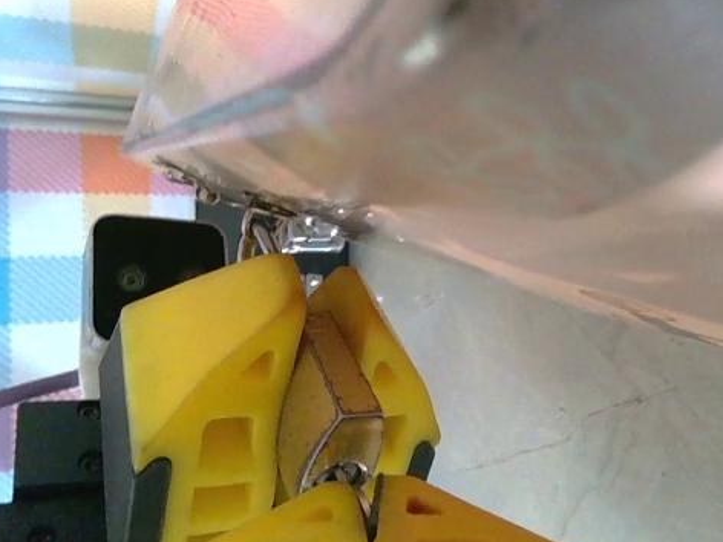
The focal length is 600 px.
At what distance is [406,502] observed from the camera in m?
0.081

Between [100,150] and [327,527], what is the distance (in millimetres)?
867

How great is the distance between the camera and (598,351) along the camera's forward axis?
0.200 meters

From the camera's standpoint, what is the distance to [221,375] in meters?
0.096

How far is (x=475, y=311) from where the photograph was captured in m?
0.264

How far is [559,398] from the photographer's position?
0.217m

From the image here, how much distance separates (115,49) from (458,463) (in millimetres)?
671

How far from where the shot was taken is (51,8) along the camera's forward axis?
64.9 cm

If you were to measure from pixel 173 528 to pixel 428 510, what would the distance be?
49 millimetres

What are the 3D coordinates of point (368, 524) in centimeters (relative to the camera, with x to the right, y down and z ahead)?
(0.1, 3.2, 7.5)

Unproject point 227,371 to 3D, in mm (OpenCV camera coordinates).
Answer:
(-21, 16, 96)

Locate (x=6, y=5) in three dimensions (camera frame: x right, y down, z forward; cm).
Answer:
(-37.6, -28.2, 63.9)

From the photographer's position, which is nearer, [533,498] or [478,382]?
[533,498]

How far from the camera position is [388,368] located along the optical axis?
0.109 meters

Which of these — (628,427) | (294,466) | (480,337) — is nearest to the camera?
(294,466)

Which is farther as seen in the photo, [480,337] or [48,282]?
[48,282]

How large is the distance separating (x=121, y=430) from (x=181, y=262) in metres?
0.094

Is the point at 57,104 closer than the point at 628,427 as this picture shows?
No

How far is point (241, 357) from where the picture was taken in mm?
97

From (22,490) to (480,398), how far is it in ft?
0.597

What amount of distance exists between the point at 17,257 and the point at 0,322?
84mm

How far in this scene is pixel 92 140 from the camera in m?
0.836

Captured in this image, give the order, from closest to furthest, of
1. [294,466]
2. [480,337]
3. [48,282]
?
[294,466], [480,337], [48,282]
